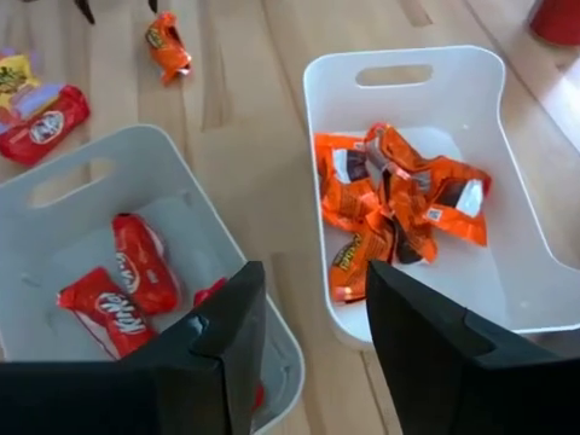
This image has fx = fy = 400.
Operator: If we cropped this photo down to only its left half, would the orange wrapper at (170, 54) still be in it?
Robot: Yes
Operator: If this photo were flipped horizontally, would the orange wrapper appear on the left or right side of the gripper?
Robot: Right
